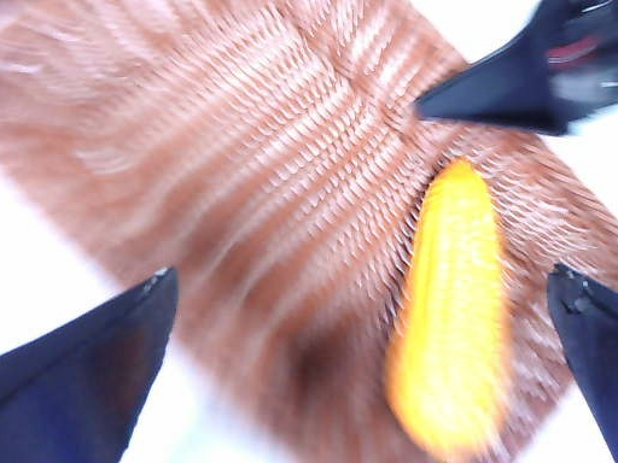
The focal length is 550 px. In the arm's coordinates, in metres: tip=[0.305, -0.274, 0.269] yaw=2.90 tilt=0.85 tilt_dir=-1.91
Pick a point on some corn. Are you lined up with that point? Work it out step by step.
Corn: pixel (448, 345)
Where the gripper would land if it went straight down: (329, 394)
Error right in the picture ≈ 0.051 m
Error up in the picture ≈ 0.017 m
Picture right, in the arm's axes = (cos(yaw), sin(yaw)) = (cos(2.90), sin(2.90)) = (-0.971, 0.239)
Picture up, in the arm's axes = (-sin(yaw), cos(yaw)) = (-0.239, -0.971)
Move = error right × picture right + error up × picture up = 0.051 × (-0.971, 0.239) + 0.017 × (-0.239, -0.971) = (-0.054, -0.004) m
Target = tip + move = (0.305, -0.274) + (-0.054, -0.004) = (0.251, -0.278) m
Distance to move = √((-0.054)² + (-0.004)²) = 0.054 m
Lined up (within 0.02 m)? 0.054 ≥ 0.02, so no
